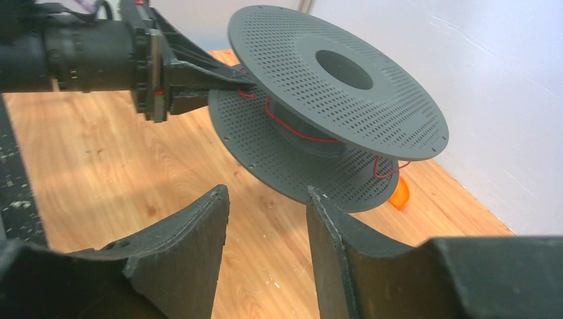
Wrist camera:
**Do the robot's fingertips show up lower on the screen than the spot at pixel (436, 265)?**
No.

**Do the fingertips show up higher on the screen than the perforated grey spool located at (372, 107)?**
No.

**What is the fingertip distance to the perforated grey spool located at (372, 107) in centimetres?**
Around 10.4 centimetres.

